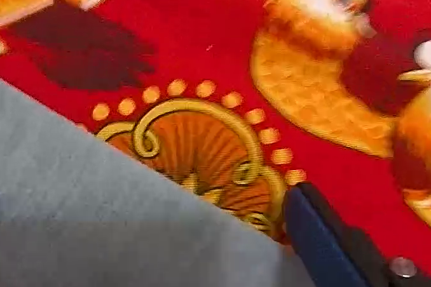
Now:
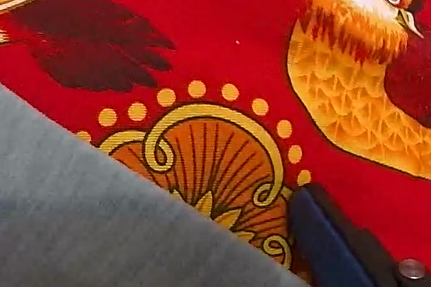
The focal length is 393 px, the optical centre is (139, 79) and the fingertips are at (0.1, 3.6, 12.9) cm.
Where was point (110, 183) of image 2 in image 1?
[111, 172]
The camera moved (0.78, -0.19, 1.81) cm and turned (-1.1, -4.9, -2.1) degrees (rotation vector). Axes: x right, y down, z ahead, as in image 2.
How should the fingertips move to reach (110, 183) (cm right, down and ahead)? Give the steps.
Same point in image 1: (111, 172)
Lens distortion: small
Without the rotation = (111, 172) rotated by (1.1, 4.9, 2.1) degrees = (141, 163)
Parallax in x = 141 - 110 = 31 px
Pixels from centre = 141 - 139 = 2 px
Depth = (focal length * move right - pixels from centre * move ahead) / parallax = (393 * 0.78 - 2 * 1.81) / 31 = (306.54 - 3.62) / 31 = 302.92 / 31 = 9.8 cm
Right of the camera = (x - centre x) * depth / focal length = (110 - 139) * 9.8 / 393 = -0.7 cm
Down from the camera = (y - centre y) * depth / focal length = (183 - 79) * 9.8 / 393 = 2.6 cm
From the fingertips = (right, down, depth) - fingertips = (-0.7, 2.6, 9.8) - (0.1, 3.6, 12.9) = (-0.8, -1.0, -3.1) cm
Is that point where the fingertips would close? maybe
